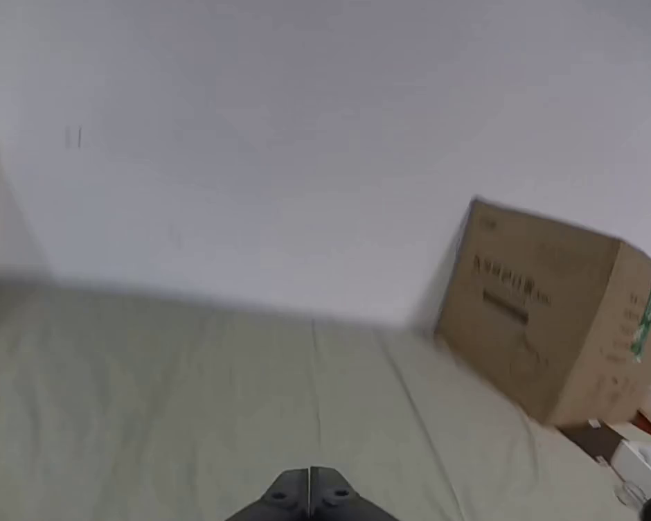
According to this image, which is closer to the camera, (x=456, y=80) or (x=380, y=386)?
(x=380, y=386)

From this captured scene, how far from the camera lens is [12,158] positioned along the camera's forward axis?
0.851 meters

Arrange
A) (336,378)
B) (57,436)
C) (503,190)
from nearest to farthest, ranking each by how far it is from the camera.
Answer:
(57,436) → (336,378) → (503,190)

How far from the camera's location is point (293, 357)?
2.841ft

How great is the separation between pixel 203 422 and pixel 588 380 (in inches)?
35.72

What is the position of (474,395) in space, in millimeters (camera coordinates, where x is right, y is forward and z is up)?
(382, 911, -333)

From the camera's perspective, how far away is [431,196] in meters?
1.250

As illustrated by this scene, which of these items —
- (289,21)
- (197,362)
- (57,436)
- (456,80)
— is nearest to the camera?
(57,436)

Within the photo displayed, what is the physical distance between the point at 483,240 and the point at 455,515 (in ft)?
3.064

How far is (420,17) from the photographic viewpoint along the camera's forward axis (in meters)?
1.073

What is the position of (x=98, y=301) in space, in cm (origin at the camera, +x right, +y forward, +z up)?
(-56.0, 86.5, -8.9)

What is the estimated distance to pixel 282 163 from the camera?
3.576ft

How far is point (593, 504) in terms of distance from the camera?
1.776ft

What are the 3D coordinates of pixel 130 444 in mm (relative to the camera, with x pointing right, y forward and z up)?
(-268, 454, -247)

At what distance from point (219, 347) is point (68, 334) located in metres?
0.322

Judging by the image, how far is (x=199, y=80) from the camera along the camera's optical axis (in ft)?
3.158

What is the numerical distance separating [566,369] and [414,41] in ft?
3.332

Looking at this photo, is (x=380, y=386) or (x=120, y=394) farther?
(x=380, y=386)

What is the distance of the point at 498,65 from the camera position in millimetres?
1185

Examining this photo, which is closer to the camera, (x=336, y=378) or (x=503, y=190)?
(x=336, y=378)

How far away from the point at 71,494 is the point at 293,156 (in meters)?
0.964

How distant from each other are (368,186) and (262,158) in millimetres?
325

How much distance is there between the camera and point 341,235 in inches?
47.19
